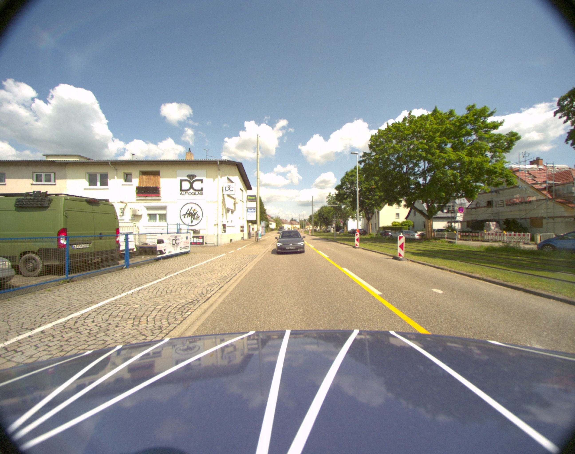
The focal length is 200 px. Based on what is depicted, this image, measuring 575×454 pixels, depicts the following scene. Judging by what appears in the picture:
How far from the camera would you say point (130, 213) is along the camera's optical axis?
17100 mm

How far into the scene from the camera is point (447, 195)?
21.7 metres

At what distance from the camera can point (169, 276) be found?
7.00 m

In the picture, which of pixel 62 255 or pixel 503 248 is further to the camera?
pixel 503 248

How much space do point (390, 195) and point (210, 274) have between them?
945 inches

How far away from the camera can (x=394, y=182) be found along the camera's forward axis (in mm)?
24133

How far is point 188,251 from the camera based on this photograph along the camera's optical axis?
11.8 metres

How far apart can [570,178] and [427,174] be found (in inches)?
555

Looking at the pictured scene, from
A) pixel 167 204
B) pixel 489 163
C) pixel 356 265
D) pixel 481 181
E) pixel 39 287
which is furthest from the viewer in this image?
pixel 481 181

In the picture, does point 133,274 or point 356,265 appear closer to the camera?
point 133,274

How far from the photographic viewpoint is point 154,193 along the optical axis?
56.0ft

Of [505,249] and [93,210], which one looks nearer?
[93,210]

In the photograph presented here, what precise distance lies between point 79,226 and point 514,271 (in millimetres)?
15784

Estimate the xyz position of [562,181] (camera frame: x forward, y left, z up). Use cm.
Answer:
(2318, -3145, 551)

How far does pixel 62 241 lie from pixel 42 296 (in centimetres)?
194

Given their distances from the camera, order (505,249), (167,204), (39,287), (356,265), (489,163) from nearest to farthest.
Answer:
(39,287) < (356,265) < (505,249) < (167,204) < (489,163)

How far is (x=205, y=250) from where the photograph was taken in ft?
48.6

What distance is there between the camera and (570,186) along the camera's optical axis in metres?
21.8

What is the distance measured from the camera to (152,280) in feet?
20.9

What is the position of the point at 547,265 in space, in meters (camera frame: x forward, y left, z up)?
(9.07, -11.65, -1.63)

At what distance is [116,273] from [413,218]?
2113 inches

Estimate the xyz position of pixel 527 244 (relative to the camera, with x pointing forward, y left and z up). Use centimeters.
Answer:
(1936, -2288, -147)

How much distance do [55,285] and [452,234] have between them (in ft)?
125
